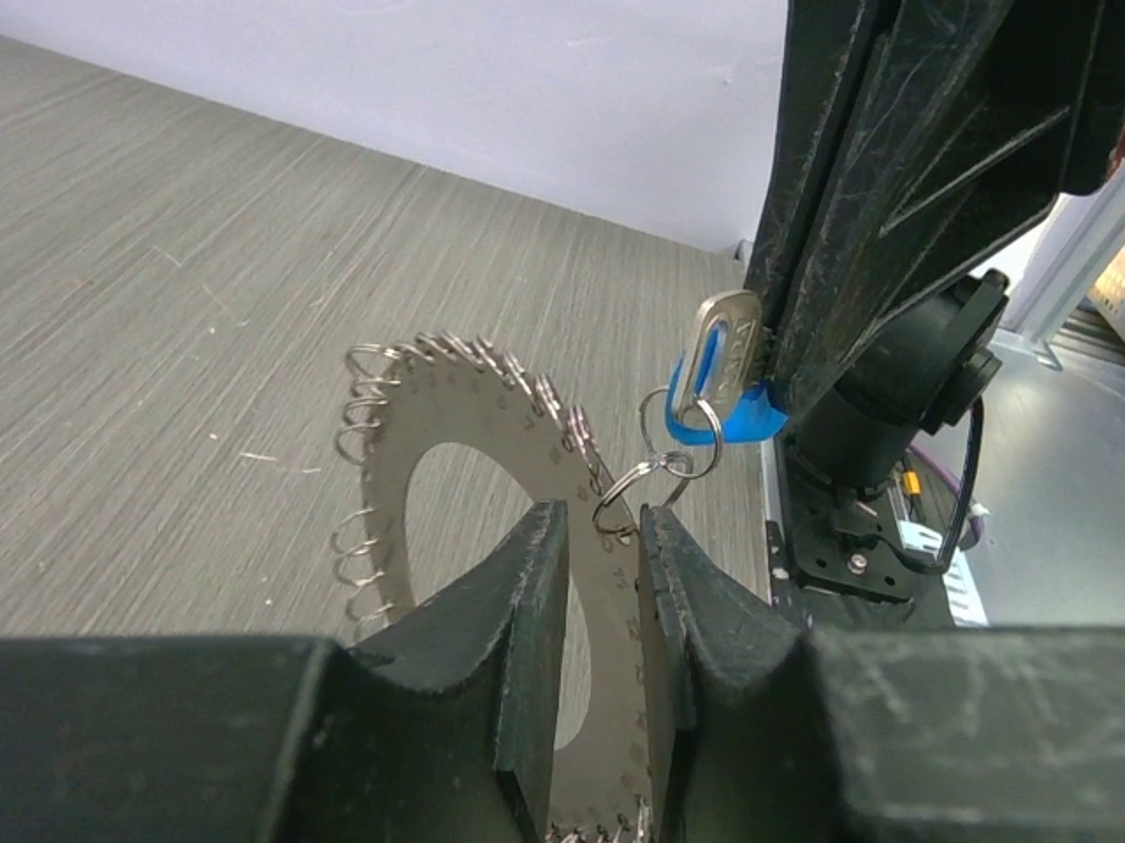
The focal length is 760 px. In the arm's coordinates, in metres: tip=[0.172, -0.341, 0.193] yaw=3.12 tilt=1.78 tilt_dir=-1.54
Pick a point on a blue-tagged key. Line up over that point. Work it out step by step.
Blue-tagged key: at (725, 355)
Going straight down, the gripper lands at: (600, 517)
Error right in the picture ≈ 0.013 m
Error up in the picture ≈ 0.002 m
Picture right, in the arm's axes = (cos(yaw), sin(yaw)) = (cos(3.12), sin(3.12)) = (-1.000, 0.022)
Picture up, in the arm's axes = (-sin(yaw), cos(yaw)) = (-0.022, -1.000)
Move = error right × picture right + error up × picture up = 0.013 × (-1.000, 0.022) + 0.002 × (-0.022, -1.000) = (-0.013, -0.002) m
Target = tip + move = (0.172, -0.341) + (-0.013, -0.002) = (0.159, -0.343) m
Distance to move = √((-0.013)² + (-0.002)²) = 0.013 m
Lined up to begin with (within 0.02 m)? 0.013 < 0.02, so yes
